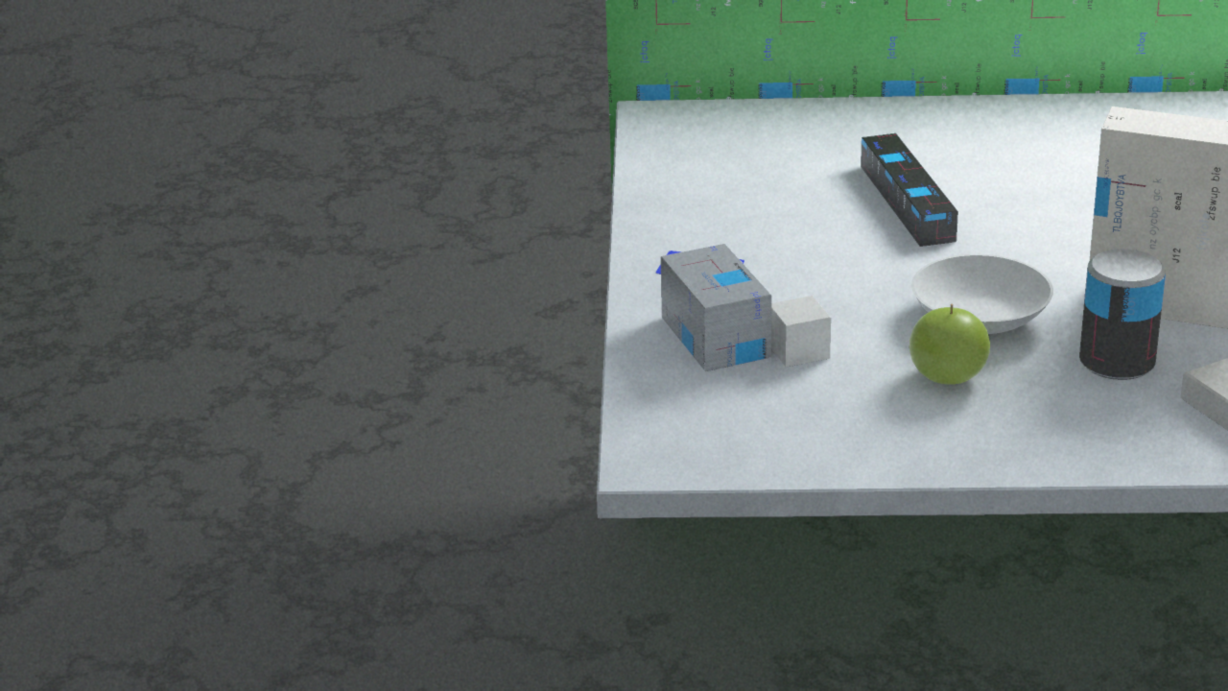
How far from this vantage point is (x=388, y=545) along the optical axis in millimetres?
3020

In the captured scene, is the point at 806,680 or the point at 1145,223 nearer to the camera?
the point at 1145,223

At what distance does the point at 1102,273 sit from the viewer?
2.137m

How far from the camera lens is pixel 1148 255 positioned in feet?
7.102

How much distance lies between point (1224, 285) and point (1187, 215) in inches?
3.31

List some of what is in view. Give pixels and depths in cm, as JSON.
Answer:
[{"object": "cube", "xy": [800, 331], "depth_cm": 220.0}, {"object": "bowl", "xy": [984, 289], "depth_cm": 232.5}]

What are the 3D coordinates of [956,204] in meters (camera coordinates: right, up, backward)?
(0.386, 0.158, -2.512)

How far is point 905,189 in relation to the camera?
2463mm

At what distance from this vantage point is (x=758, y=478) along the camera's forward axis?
6.713 ft

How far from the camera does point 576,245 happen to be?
148.05 inches

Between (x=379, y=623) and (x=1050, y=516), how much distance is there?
921 millimetres

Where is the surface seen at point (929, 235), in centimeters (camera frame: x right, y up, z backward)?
(34.3, 11.9, -242.2)

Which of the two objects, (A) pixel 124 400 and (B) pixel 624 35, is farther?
(A) pixel 124 400

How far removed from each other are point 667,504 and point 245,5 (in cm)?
297.0

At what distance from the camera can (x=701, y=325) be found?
2.194m

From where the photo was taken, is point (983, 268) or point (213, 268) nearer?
point (983, 268)

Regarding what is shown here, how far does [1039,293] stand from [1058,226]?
20.0 centimetres

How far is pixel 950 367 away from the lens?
7.022 feet
